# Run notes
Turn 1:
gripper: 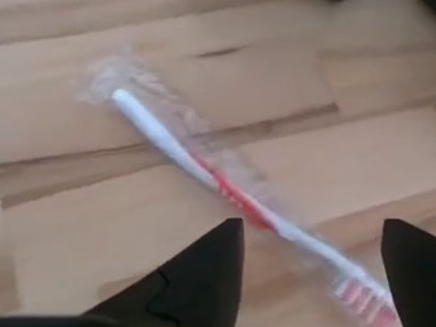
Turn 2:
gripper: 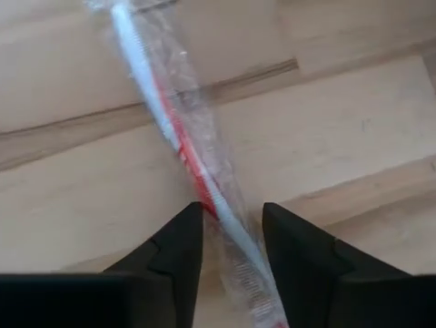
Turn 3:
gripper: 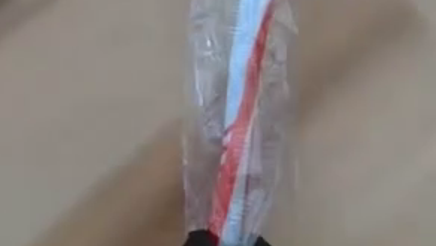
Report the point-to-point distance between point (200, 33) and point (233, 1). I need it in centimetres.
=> 1 centimetre
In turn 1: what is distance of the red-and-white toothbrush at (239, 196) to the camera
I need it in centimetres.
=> 19 centimetres
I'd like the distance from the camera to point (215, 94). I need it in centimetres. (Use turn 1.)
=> 19 centimetres
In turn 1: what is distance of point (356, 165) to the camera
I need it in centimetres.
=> 19 centimetres
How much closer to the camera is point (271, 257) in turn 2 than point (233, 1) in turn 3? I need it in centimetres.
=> 3 centimetres
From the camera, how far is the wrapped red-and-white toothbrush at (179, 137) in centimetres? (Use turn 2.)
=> 12 centimetres
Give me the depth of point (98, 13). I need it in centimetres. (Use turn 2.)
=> 12 centimetres
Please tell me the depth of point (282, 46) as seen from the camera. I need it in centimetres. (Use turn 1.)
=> 20 centimetres
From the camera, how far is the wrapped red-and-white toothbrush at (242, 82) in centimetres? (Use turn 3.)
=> 12 centimetres
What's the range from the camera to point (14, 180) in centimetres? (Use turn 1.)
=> 18 centimetres
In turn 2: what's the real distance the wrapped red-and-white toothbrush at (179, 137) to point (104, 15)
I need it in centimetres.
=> 6 centimetres
